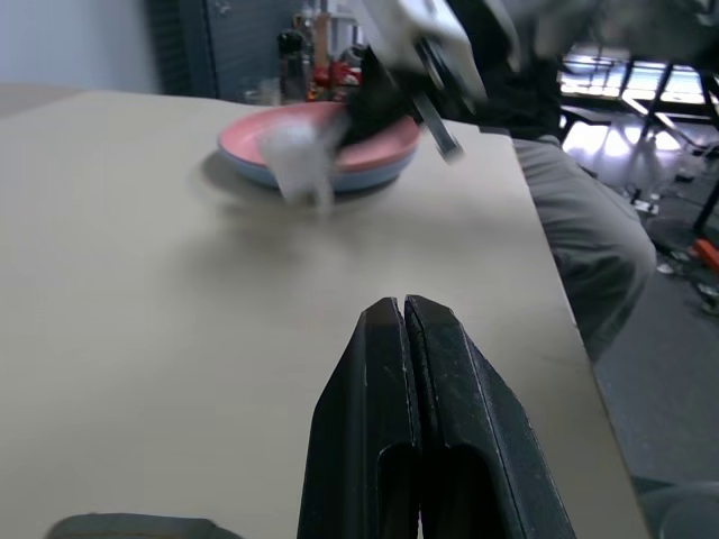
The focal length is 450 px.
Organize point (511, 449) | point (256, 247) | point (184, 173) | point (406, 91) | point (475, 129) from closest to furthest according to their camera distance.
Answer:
point (511, 449) < point (406, 91) < point (256, 247) < point (184, 173) < point (475, 129)

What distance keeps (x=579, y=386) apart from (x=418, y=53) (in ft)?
0.566

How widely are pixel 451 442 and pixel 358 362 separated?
0.065ft

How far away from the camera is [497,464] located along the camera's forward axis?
0.189ft

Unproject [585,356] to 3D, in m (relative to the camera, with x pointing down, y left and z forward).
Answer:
(0.045, -0.118, 0.234)

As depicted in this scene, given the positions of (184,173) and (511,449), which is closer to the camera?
(511,449)

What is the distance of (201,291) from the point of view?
0.260 m

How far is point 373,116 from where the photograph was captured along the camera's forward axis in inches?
10.11

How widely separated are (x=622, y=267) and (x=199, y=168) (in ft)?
2.429

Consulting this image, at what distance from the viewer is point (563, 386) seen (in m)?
0.216

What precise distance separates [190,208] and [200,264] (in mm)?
82

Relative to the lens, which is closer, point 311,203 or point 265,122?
point 311,203

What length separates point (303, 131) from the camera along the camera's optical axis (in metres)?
0.294

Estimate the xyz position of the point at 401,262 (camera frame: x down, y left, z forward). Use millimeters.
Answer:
(-6, -27, 296)

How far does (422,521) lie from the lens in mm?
67

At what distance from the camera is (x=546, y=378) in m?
0.219

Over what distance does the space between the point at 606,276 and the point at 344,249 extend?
0.679 meters

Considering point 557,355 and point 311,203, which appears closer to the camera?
point 557,355

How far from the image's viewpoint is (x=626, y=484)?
17.5 cm

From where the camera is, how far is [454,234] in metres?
0.330

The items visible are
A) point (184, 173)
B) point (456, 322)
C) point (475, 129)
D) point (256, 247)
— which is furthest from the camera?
point (475, 129)

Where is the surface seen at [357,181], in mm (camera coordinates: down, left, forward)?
(-73, 3, 363)

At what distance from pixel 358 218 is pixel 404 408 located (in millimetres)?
285
